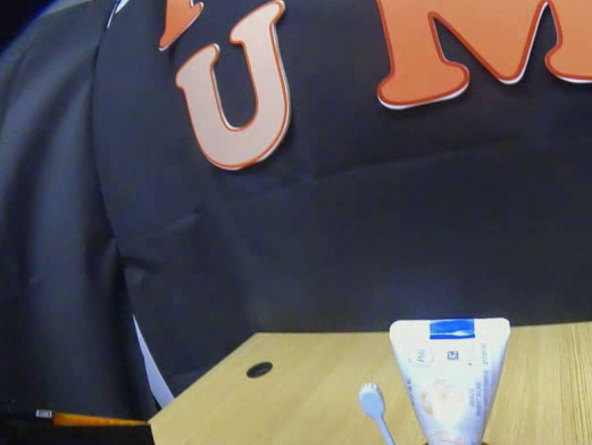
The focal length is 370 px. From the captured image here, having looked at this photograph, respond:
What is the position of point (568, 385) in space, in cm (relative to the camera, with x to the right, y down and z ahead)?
(29.8, 19.7, 29.6)

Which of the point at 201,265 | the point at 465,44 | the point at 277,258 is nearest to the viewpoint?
the point at 465,44

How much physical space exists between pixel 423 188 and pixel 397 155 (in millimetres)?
61

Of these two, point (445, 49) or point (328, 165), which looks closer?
point (445, 49)

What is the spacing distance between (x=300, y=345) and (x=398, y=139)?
479 mm

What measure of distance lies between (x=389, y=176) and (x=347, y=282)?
0.230 m

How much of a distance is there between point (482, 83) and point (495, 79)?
0.056 feet

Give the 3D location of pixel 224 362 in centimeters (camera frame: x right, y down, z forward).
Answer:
(-17.5, 32.7, 77.1)

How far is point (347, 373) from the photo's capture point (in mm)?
532

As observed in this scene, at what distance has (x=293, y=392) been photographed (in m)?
0.538

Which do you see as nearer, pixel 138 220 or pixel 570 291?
pixel 570 291

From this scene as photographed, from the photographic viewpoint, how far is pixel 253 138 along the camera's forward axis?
0.609 metres

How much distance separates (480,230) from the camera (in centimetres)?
44.8

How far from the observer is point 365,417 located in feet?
1.325

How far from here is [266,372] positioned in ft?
2.114

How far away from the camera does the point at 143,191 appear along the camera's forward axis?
2.840ft

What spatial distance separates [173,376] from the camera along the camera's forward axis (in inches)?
37.28

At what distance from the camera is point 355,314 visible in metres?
0.651

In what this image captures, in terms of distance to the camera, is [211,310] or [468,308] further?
[211,310]

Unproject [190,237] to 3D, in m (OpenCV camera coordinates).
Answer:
(-0.238, 0.022, 0.818)

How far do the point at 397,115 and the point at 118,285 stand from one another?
0.833 metres

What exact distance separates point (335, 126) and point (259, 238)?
285 mm

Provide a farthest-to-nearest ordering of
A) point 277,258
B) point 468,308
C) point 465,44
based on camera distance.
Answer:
point 277,258 → point 468,308 → point 465,44
